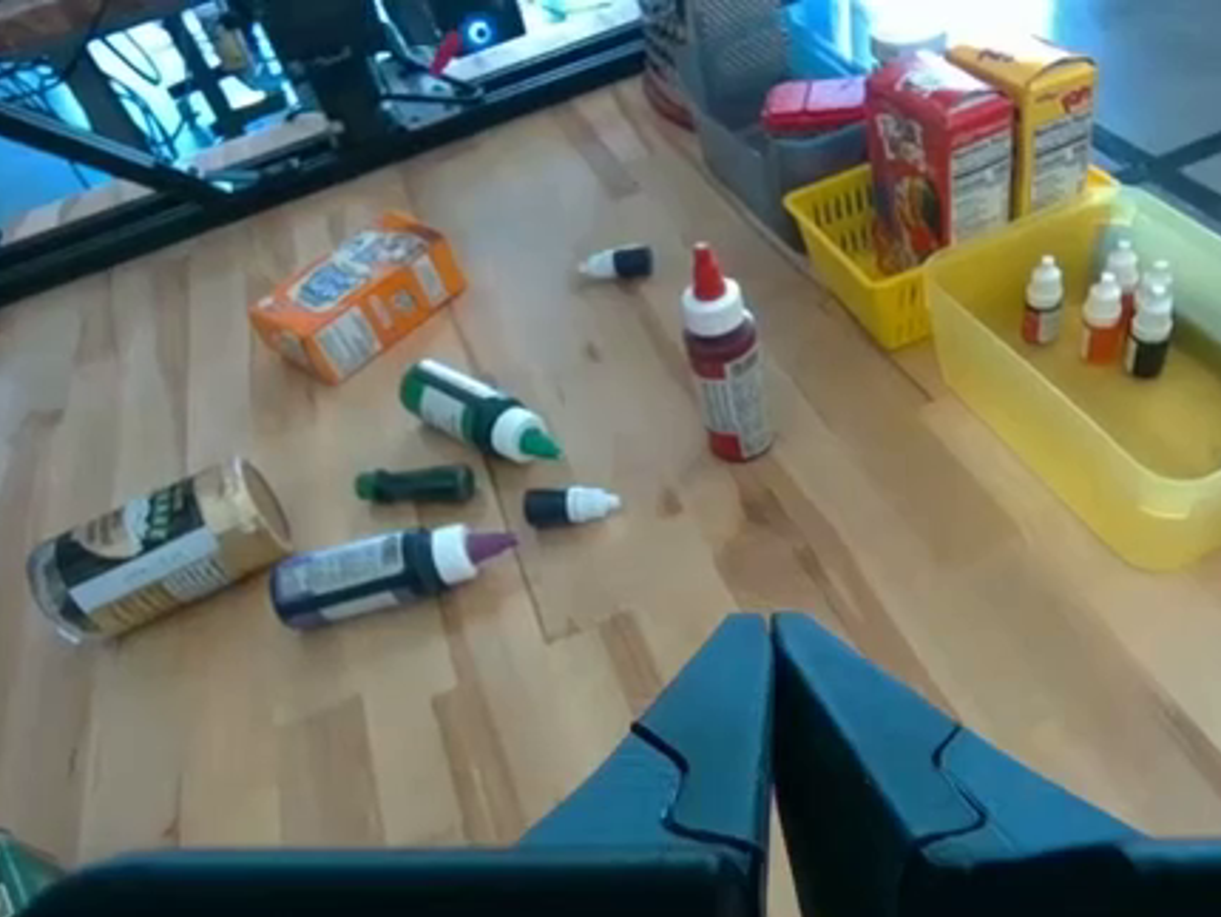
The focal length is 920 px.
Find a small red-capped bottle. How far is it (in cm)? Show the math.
Position in the image: (716, 322)
Opposite edges: (688, 360), (757, 346)
Span in the image = √((757 − 688)² + (360 − 346)²) = 70 px
True span ≈ 3.3 cm
Distance = focal length × true span / span in the image = 920 × 3.3 / 70 = 43.4 cm
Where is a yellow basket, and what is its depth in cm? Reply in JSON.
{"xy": [830, 208], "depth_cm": 54.3}
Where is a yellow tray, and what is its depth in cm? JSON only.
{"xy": [1108, 455], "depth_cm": 36.1}
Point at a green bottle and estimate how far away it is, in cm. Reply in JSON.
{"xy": [478, 413], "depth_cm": 49.9}
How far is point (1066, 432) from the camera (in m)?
0.387
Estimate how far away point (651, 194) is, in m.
0.683
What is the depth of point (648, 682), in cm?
40.2
